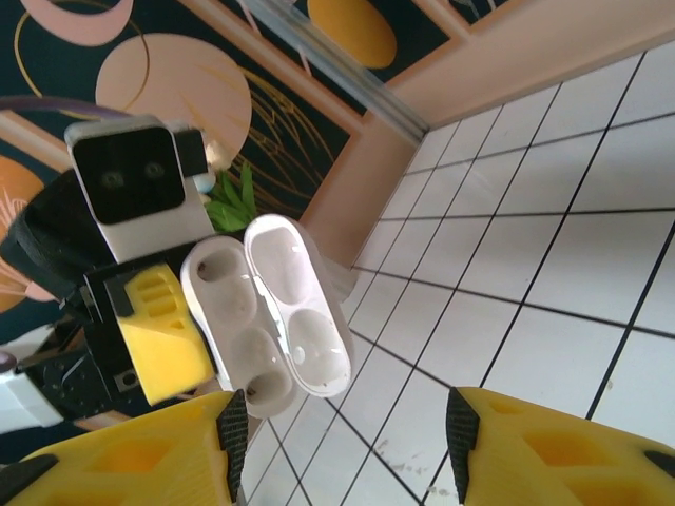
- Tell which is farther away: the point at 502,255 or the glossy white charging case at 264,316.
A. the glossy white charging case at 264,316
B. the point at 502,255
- B. the point at 502,255
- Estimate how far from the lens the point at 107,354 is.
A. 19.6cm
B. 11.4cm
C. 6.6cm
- A. 19.6cm
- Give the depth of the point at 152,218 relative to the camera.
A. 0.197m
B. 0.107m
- A. 0.197m
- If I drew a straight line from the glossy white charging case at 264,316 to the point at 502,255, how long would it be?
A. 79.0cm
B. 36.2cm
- B. 36.2cm
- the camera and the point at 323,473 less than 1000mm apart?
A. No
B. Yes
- B. Yes
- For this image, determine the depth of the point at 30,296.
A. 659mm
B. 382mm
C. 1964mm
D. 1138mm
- A. 659mm
